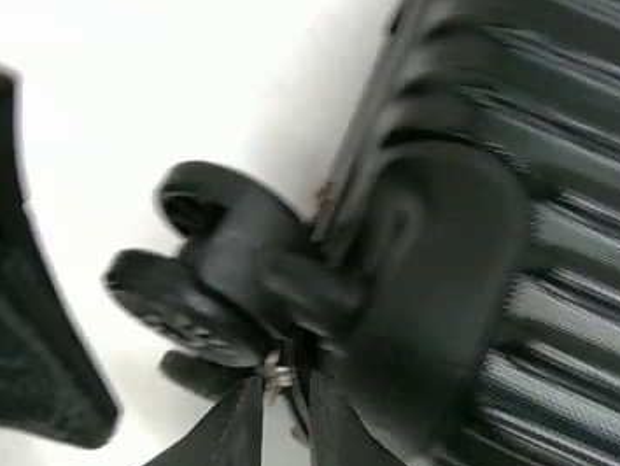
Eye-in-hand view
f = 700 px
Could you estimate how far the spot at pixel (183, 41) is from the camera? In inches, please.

17.4

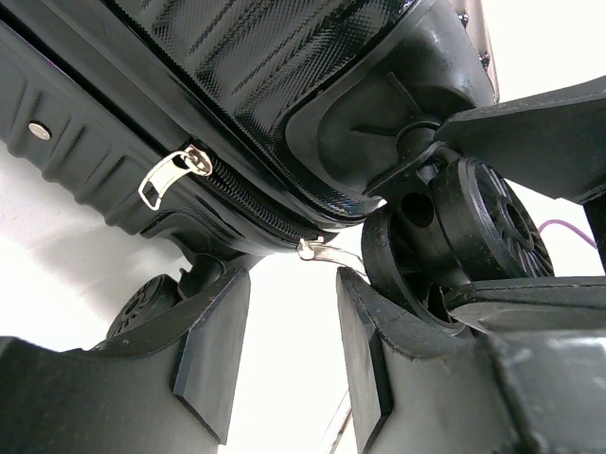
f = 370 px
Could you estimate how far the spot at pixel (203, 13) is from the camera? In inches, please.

4.3

